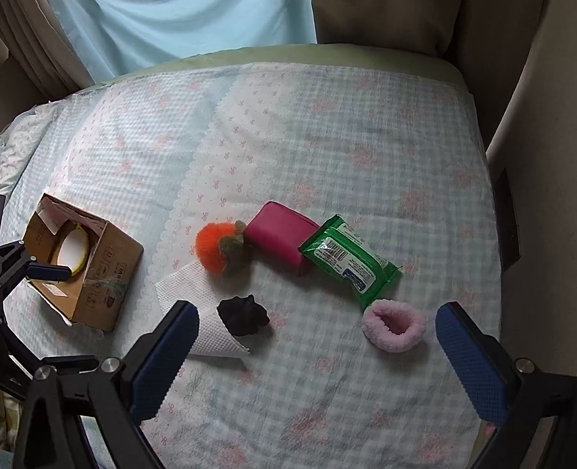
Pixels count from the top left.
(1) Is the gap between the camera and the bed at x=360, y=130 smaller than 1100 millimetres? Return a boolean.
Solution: true
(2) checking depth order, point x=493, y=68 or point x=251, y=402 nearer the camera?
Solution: Point x=251, y=402, by the look of it.
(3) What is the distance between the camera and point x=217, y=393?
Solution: I'd estimate 332 millimetres.
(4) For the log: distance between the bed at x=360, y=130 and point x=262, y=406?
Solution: It comes to 458 millimetres.
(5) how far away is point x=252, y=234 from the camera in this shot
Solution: I'd say 378 millimetres.
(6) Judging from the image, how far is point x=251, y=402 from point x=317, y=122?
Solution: Around 467 millimetres, point to point.
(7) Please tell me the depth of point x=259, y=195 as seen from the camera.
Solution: Depth: 451 millimetres.
